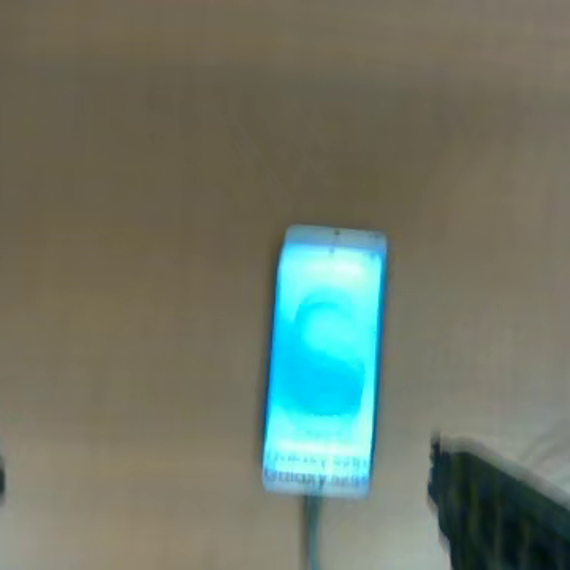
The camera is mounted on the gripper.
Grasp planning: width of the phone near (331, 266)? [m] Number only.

0.073

